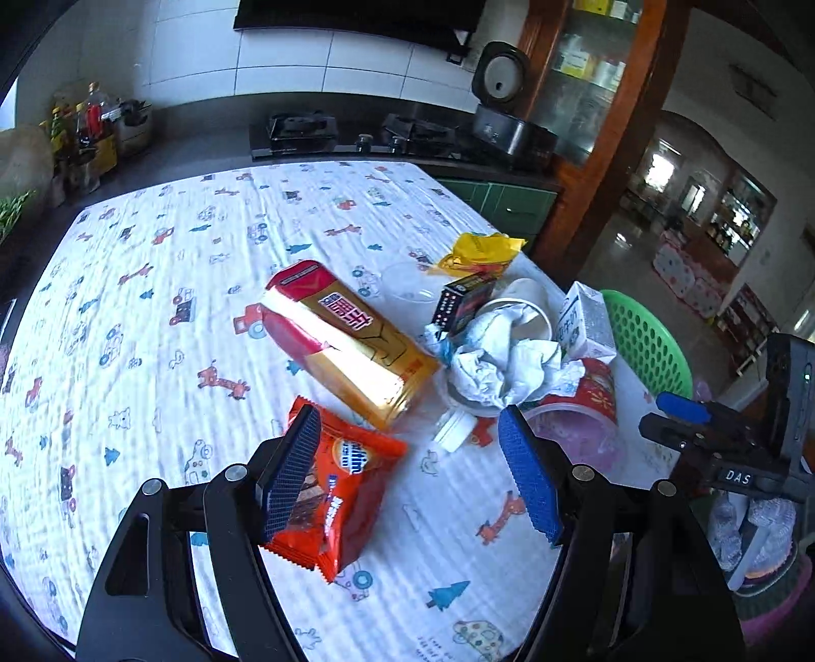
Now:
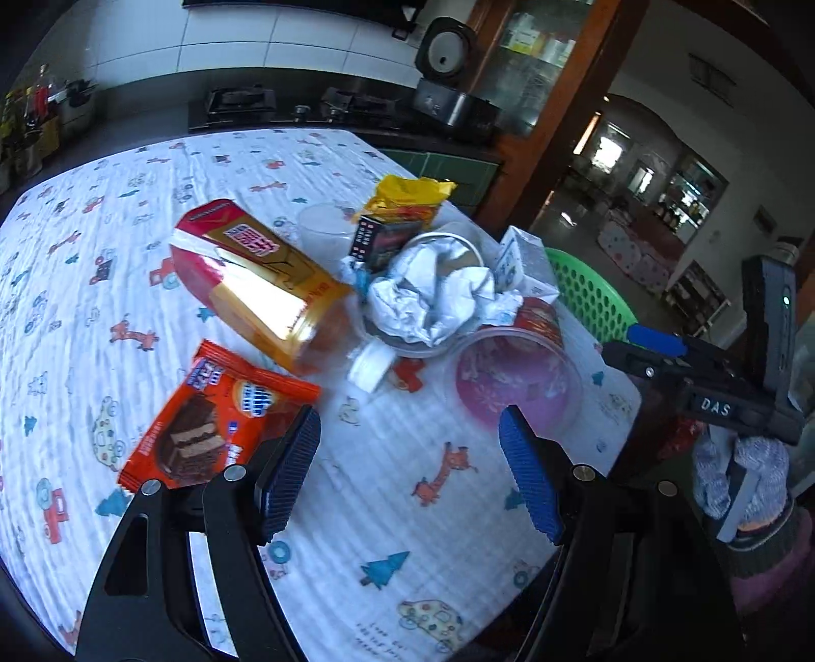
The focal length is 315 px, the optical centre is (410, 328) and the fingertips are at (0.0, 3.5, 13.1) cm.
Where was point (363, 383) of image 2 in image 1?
[448, 445]
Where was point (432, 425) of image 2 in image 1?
[497, 477]
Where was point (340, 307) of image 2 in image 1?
[430, 381]
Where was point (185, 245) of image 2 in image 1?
[281, 310]
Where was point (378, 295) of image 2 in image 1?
[461, 366]
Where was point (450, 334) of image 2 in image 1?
[521, 402]
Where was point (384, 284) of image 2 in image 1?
[467, 357]
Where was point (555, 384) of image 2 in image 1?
[605, 441]
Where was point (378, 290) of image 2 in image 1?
[461, 362]
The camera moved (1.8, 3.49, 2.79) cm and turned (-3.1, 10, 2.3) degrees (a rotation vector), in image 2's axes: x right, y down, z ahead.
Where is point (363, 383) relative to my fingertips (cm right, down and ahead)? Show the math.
Same point in image 1: (448, 445)
Lens distortion: too large to triangulate
Depth by eye ≈ 17.2 cm
Right of the camera = (x - centre x) · depth / focal length = (363 - 410) · 17.2 / 315 = -2.6 cm
Down from the camera = (y - centre y) · depth / focal length = (383 - 328) · 17.2 / 315 = 3.0 cm
From the fingertips = (right, down, depth) - fingertips = (-2.6, 3.0, 17.2) - (0.0, 3.5, 13.1) = (-2.6, -0.5, 4.1) cm
Would the fingertips close on that exact spot? no
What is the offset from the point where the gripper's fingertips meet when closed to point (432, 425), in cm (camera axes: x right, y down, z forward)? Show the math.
Same point in image 1: (497, 477)
Lens distortion: too large to triangulate
Depth by eye ≈ 20.5 cm
Right of the camera ≈ 1.5 cm
Down from the camera ≈ 6.6 cm
From the fingertips = (right, down, depth) - fingertips = (1.5, 6.6, 20.5) - (0.0, 3.5, 13.1) = (1.5, 3.1, 7.4) cm
Would the fingertips close on that exact spot? no
